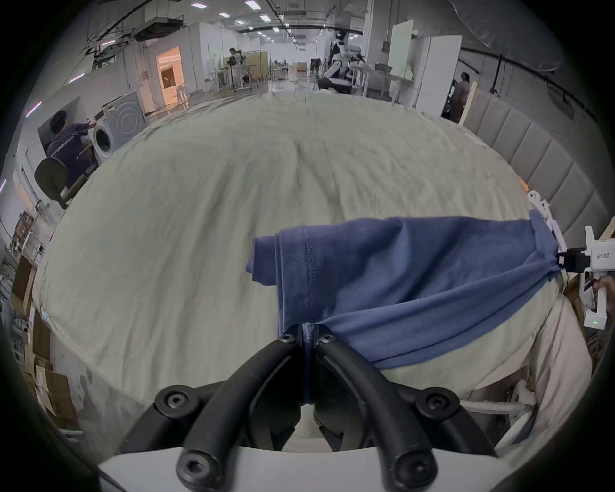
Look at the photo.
<question>How far into the scene is the surface at [275, 186], counting from the camera (m)? Tell me briefly.</question>
<answer>Somewhere near 0.215 m.</answer>
<question>How far into the scene is the surface at [282, 349], counting from the camera (m)? Tell me briefly.</question>
<answer>Somewhere near 0.077 m.</answer>
<question>How far into the scene is the surface at [319, 93], counting from the camera (m)? Tell me briefly.</question>
<answer>Somewhere near 0.682 m.</answer>
<question>How far into the scene is the surface at [215, 126], counting from the camera (m)? Tell me briefly.</question>
<answer>Somewhere near 0.369 m.</answer>
<question>How far into the scene is the surface at [187, 381], counting from the camera (m)? Tell me briefly.</question>
<answer>Somewhere near 0.094 m.</answer>
